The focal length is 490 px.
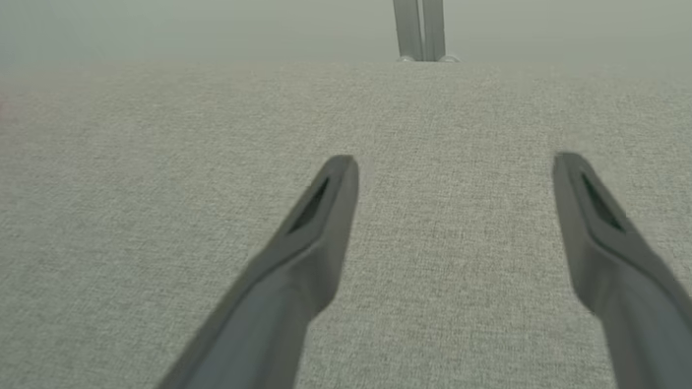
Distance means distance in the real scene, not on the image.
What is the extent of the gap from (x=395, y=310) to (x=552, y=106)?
0.21m

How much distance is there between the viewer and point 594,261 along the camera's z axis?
7.8 cm

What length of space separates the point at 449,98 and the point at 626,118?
0.13 metres

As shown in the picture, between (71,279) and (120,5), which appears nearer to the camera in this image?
(71,279)

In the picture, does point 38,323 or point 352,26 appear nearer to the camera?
point 38,323

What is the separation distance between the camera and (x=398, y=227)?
0.27 metres

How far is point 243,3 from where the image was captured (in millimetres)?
798

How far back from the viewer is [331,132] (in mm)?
355

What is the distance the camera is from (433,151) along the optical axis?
1.038 ft

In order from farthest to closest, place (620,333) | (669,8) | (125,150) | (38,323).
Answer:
(669,8)
(125,150)
(38,323)
(620,333)

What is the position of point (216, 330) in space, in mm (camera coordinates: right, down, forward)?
(-18, 19, 77)

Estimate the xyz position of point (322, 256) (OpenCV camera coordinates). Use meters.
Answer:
(-0.004, 0.011, 0.089)

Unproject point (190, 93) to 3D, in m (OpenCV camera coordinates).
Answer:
(-0.135, -0.090, 0.449)

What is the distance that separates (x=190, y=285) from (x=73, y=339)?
5.4 centimetres

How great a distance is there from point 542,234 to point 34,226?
0.30 m

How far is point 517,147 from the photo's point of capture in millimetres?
306

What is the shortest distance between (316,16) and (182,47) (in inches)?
10.38

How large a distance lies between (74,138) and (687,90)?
1.588ft

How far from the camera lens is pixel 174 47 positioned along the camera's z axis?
2.932 feet

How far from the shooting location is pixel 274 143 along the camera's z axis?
35.6 centimetres

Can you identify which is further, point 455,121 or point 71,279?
point 455,121

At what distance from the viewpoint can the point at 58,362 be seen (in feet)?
0.83

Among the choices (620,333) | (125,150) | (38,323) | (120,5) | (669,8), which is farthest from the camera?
(120,5)
